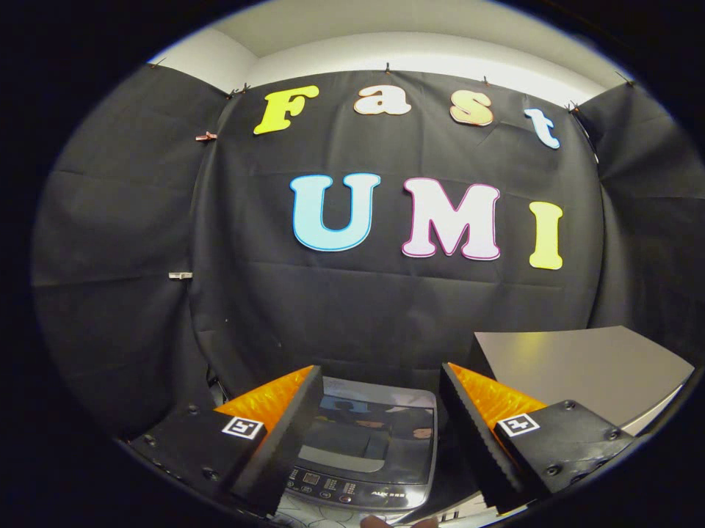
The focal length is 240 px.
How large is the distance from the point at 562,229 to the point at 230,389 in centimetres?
163.1

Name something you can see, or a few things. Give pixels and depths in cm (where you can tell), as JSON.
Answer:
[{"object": "person", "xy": [377, 522]}, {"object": "control panel", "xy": [347, 488]}, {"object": "grey top-loading washing machine", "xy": [366, 447], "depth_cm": 28.3}]

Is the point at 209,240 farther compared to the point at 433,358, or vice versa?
the point at 209,240

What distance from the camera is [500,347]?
28.1 centimetres

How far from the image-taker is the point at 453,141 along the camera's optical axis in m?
0.743

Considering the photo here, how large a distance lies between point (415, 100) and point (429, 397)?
1.174m

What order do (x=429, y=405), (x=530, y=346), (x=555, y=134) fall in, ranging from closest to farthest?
(x=530, y=346), (x=429, y=405), (x=555, y=134)

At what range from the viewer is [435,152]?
0.756 m

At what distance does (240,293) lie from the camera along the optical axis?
85.5 centimetres

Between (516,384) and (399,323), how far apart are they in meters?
0.603

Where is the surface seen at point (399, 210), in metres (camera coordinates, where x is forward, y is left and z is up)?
(0.777, -0.155, 0.206)

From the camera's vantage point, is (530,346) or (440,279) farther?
(440,279)

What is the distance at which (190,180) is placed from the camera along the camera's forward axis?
0.833 metres

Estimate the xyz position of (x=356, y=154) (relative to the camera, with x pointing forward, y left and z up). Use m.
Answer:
(0.796, -0.003, 0.460)

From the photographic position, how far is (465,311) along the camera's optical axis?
2.454 feet

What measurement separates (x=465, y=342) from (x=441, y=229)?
46.4cm

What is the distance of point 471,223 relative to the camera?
74.4 centimetres

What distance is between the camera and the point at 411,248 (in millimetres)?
773
